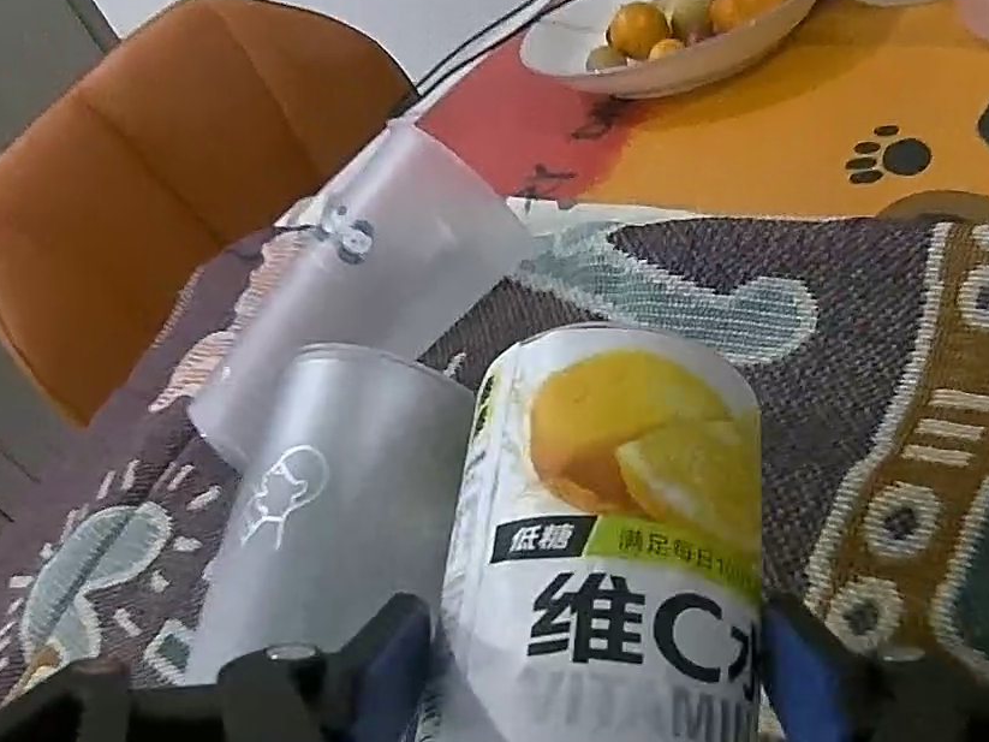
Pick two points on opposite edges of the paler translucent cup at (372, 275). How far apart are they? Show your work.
True size ~ 15.0 cm
Opposite edges: (207, 441), (475, 173)
Size in the image = sqrt((475 - 207)**2 + (441 - 173)**2) = 379 px
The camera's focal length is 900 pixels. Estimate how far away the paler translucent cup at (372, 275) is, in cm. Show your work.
Distance from the camera = focal length * true size / size in the image = 900 * 15.0 / 379 = 35.6 cm
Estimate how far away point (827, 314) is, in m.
0.294
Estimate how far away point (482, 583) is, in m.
0.142
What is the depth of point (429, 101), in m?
0.639
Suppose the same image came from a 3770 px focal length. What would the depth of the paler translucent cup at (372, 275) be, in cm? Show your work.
Distance from the camera = focal length * true size / size in the image = 3770 * 15.0 / 379 = 149.2 cm
